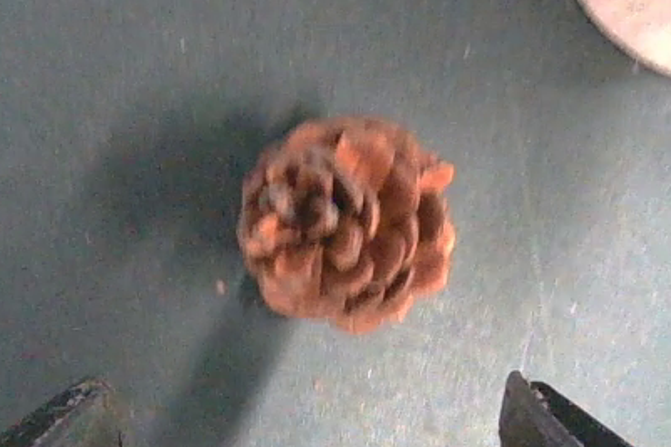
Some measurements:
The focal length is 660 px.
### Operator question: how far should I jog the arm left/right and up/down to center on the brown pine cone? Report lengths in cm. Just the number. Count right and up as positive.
(0.4, 2.4)

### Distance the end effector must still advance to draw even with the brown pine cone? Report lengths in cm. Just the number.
1.5

